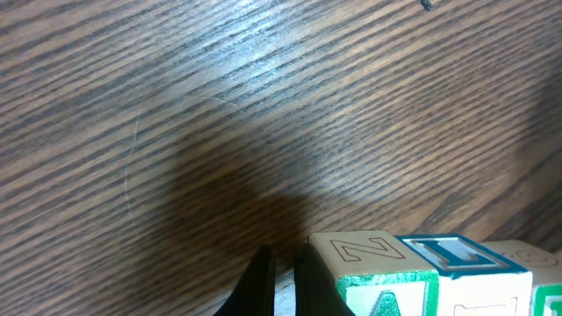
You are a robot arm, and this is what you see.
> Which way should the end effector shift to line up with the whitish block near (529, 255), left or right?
right
